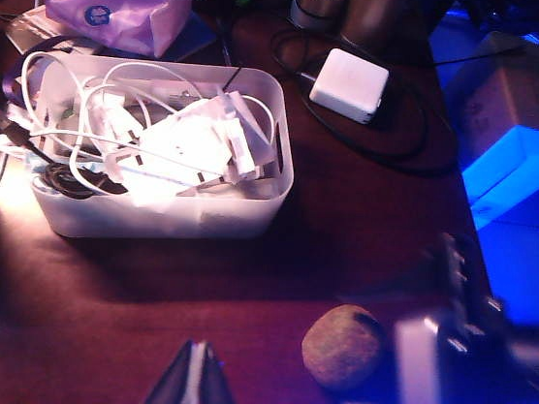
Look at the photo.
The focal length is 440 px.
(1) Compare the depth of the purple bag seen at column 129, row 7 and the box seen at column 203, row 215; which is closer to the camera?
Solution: box
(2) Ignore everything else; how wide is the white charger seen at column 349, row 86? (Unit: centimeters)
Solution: 7.9
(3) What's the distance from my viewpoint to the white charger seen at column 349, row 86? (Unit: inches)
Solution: 20.9
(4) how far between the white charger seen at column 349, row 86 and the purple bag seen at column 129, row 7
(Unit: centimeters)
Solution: 26.7
